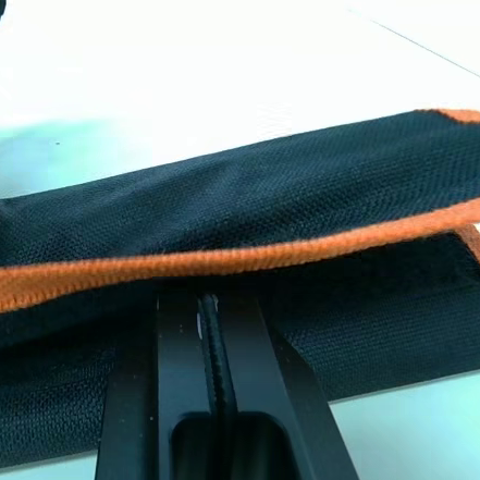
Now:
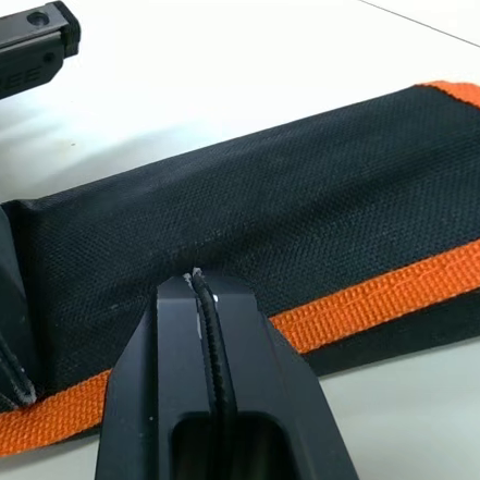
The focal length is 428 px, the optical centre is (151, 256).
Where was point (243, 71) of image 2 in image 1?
[234, 73]
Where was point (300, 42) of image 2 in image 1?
[295, 48]
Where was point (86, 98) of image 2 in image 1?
[69, 88]
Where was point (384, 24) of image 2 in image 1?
[380, 36]
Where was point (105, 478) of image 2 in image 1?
on the gripper
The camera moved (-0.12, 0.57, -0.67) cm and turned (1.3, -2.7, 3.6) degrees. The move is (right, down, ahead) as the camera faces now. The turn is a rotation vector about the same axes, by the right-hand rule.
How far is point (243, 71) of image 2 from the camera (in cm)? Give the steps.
In image 1: (234, 73)
Lens distortion: small
Without the rotation = (234, 73) rotated by (-1.3, 2.7, -3.6) degrees = (243, 77)
Disparity in y = 77 - 71 = 6 px, too small to triangulate
Depth ≈ 20.2 cm
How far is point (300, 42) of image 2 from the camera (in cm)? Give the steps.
In image 1: (295, 48)
Lens distortion: small
Without the rotation = (295, 48) rotated by (-1.3, 2.7, -3.6) degrees = (303, 47)
Disparity in y = 47 - 42 = 5 px, too small to triangulate
Depth ≈ 21.7 cm
